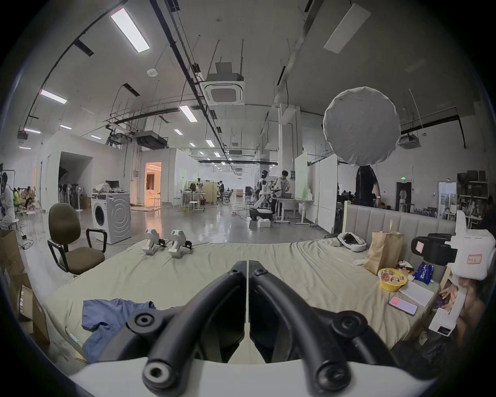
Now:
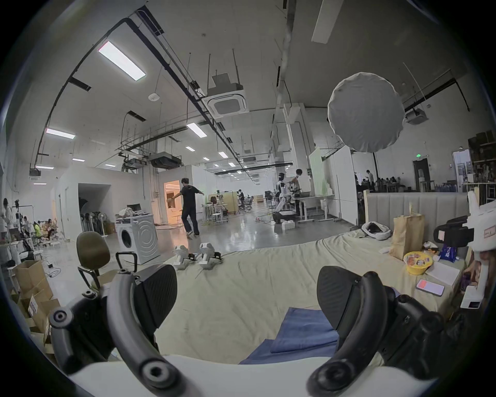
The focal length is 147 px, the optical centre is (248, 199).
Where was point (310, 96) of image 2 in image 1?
[308, 101]
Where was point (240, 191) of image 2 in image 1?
[221, 183]
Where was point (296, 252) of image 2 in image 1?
[269, 252]
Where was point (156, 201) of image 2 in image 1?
[135, 181]
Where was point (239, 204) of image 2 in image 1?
[217, 195]
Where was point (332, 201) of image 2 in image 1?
[310, 206]
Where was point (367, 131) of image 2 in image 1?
[359, 144]
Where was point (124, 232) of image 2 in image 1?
[98, 208]
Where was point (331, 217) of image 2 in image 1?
[307, 222]
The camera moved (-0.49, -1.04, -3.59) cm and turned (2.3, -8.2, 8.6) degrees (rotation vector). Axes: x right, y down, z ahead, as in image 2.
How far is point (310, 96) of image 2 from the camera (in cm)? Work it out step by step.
Match in image 1: (308, 101)
Lens distortion: too large to triangulate
Depth by eye ≈ 492.4 cm
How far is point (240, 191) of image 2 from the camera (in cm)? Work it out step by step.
Match in image 1: (221, 183)
Lens distortion: small
With the camera's turn undone = (221, 183) rotated by (-2.3, 8.2, -8.6) degrees = (241, 192)
Shift in x = 241 - 240 = 1 px, too small to triangulate
Depth by eye ≈ 739.8 cm
